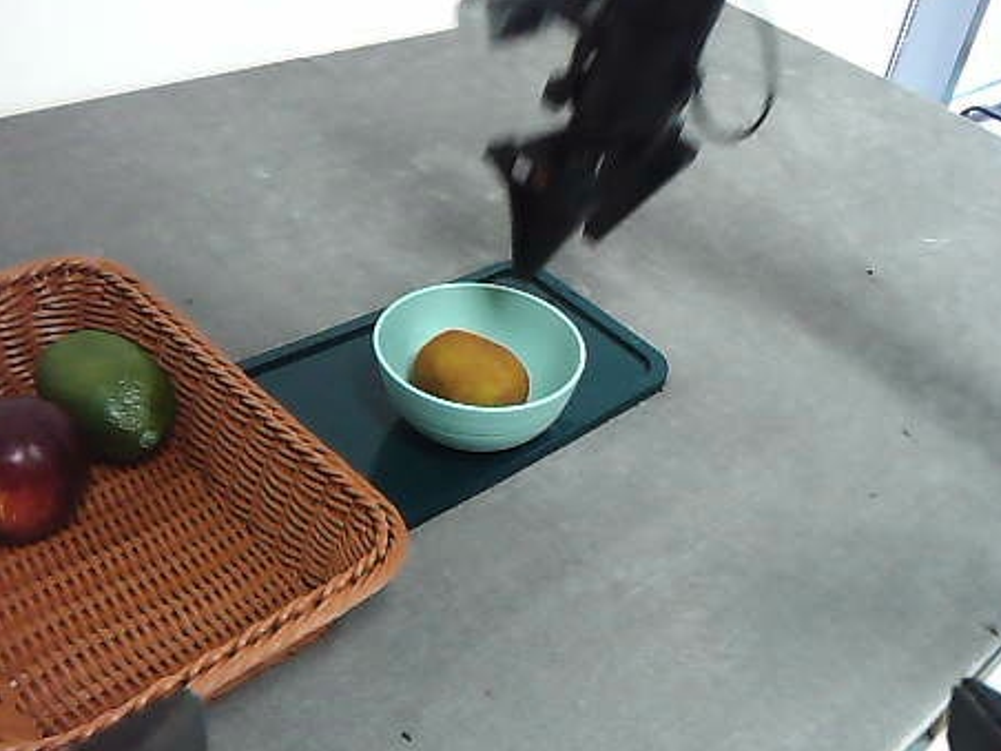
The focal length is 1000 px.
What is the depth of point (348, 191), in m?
0.779
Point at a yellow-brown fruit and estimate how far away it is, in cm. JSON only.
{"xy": [470, 366], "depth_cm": 57.1}
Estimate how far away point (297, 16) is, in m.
0.912
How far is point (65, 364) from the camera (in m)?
0.501
